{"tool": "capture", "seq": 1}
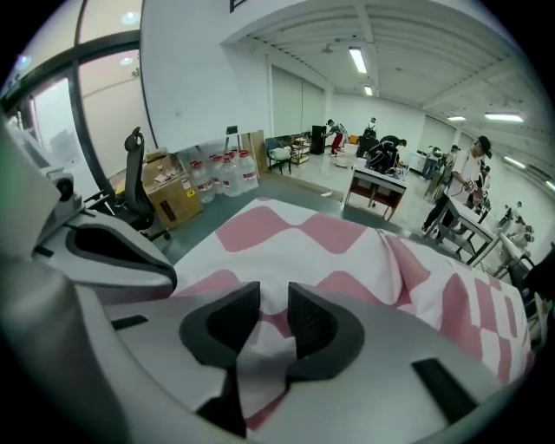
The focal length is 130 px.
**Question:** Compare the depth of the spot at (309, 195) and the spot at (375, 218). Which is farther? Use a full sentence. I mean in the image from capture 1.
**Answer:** Comparing the spot at (375, 218) and the spot at (309, 195), the more distant object is the spot at (309, 195).

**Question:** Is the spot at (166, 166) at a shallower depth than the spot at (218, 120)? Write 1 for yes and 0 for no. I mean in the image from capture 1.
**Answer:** 1

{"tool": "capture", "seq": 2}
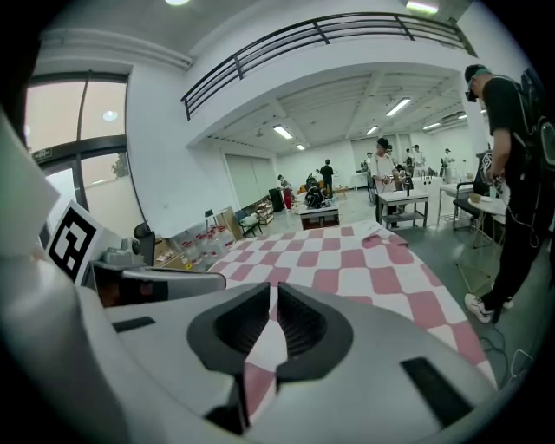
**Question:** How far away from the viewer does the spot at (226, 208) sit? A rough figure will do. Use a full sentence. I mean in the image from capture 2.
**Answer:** Along the camera's viewing axis, the spot at (226, 208) is 3.3 metres out.

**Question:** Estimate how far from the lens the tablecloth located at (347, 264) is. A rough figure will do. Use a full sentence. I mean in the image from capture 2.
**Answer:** Along the camera's viewing axis, the tablecloth located at (347, 264) is 0.3 metres out.

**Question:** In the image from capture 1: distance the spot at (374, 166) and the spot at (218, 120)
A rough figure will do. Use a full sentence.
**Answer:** The actual distance between the spot at (374, 166) and the spot at (218, 120) is close to 2.4 metres.

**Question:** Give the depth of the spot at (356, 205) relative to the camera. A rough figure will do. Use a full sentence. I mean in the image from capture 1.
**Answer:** The camera sees the spot at (356, 205) at a depth of 2.0 metres.

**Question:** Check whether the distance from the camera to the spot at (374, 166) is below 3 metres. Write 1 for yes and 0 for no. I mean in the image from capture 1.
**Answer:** 1

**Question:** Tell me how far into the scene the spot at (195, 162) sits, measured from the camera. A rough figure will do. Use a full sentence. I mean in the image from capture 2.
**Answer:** The spot at (195, 162) is at a depth of 2.6 metres.

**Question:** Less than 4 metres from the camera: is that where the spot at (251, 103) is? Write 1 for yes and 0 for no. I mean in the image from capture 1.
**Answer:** 1

